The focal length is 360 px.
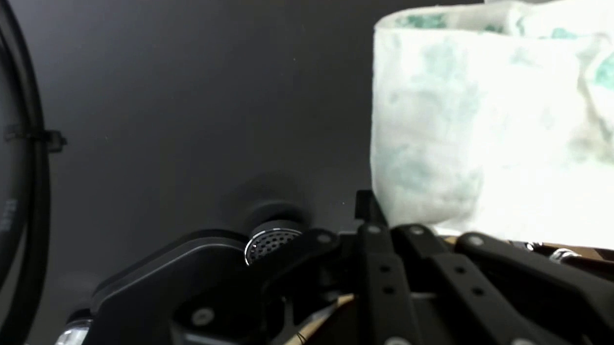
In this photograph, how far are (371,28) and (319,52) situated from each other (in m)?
0.051

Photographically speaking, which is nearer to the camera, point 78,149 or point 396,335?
point 396,335

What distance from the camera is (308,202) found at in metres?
0.436

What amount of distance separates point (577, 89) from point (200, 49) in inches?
11.35

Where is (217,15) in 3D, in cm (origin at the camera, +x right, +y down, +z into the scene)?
(-7.8, -13.7, 31.5)

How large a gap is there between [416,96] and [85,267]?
0.488m

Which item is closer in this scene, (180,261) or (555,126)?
(555,126)

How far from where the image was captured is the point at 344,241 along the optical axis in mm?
130

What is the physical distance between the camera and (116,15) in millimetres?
311

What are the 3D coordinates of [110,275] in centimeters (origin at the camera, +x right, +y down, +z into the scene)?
(-26.2, 13.7, 48.1)

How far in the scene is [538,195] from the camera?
0.510ft

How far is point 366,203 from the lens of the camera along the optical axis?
0.152 meters

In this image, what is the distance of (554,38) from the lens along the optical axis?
0.143 m

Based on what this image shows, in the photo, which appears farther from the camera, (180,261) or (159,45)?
(180,261)

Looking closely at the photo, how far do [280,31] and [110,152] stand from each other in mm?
219

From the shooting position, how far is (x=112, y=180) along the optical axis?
40.2 centimetres

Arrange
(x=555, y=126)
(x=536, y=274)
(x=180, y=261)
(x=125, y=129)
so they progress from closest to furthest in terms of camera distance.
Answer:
(x=536, y=274) → (x=555, y=126) → (x=125, y=129) → (x=180, y=261)

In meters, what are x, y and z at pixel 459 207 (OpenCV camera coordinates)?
(0.064, 0.015, 0.151)

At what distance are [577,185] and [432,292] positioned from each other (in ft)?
0.325

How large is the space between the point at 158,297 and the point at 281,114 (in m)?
0.275

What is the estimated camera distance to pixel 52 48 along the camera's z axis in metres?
0.323

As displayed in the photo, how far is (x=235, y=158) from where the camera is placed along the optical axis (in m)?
0.396

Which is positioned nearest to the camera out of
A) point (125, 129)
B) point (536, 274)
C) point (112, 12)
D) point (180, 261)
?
point (536, 274)
